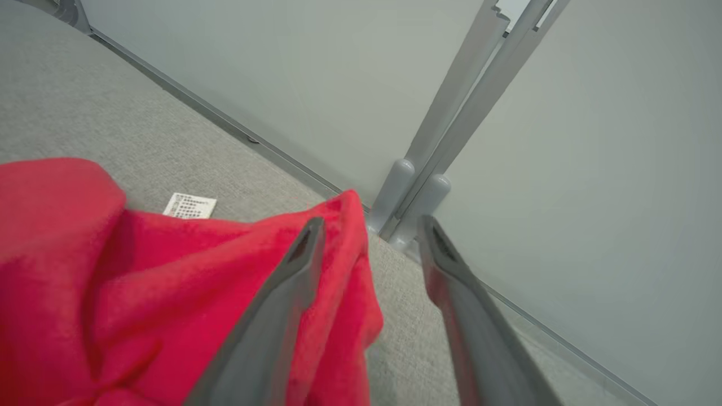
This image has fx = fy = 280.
Are the camera and pixel [494, 314] separated by more than 2 inches? (yes/no)
Answer:
Yes
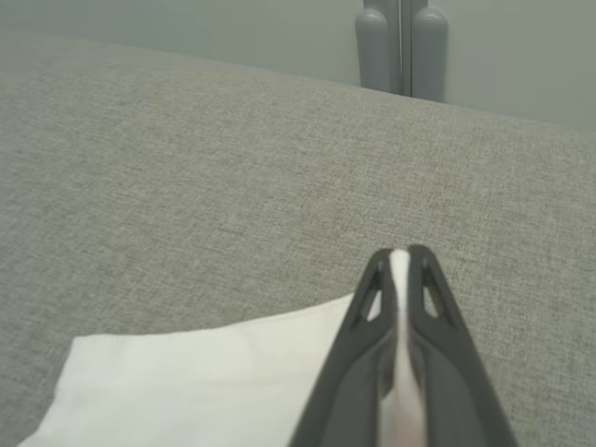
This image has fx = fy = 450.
Are the camera and pixel [9, 74] separated by more than 6.5 inches? (yes/no)
Answer:
Yes
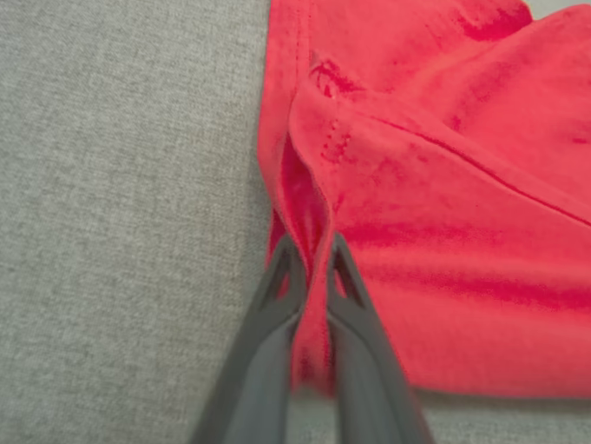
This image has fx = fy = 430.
Are the camera and pixel [128, 412] separated by more than 7 inches? (yes/no)
Answer:
No
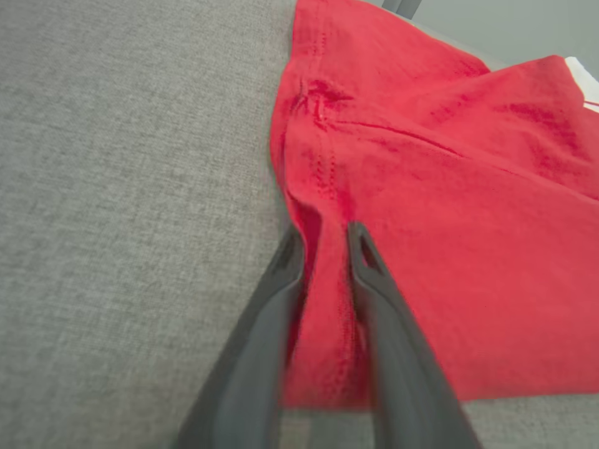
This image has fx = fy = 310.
Are the camera and pixel [427, 136] separated by more than 10 inches? (yes/no)
Answer:
No
